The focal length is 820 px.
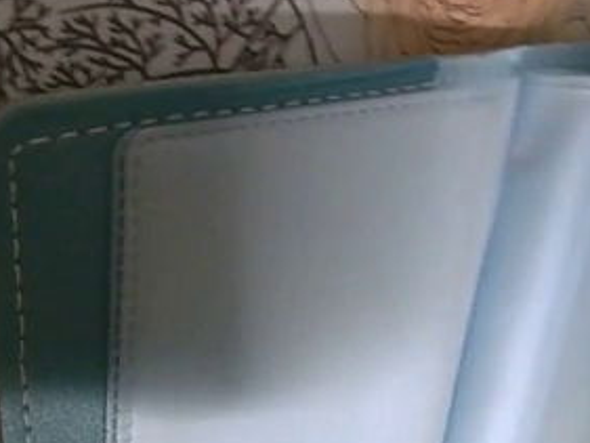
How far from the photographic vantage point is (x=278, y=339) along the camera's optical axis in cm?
10.3

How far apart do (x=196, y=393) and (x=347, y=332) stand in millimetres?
23

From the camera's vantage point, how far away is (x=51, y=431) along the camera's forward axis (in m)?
0.088

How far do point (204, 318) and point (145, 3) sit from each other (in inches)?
1.42

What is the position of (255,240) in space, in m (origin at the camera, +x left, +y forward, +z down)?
(0.005, 0.095, 0.002)

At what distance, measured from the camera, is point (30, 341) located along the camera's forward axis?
0.271 ft

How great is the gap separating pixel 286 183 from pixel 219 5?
0.021 meters

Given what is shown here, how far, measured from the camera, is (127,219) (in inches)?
3.32

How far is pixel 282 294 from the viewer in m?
0.101

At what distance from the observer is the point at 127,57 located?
0.086 m

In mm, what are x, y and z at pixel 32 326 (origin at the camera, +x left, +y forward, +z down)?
(27, 82, 11)

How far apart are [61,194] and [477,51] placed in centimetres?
6.4

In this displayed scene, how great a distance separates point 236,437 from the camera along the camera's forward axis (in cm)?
10.5

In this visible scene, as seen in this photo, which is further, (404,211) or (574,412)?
(574,412)

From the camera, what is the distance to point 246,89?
9.0 cm

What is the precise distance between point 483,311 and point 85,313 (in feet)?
0.215

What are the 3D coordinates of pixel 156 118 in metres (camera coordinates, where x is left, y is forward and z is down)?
(0.014, 0.083, -0.011)

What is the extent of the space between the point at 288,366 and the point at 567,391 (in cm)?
6.0

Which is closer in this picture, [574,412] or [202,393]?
[202,393]

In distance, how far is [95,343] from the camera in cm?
8.7
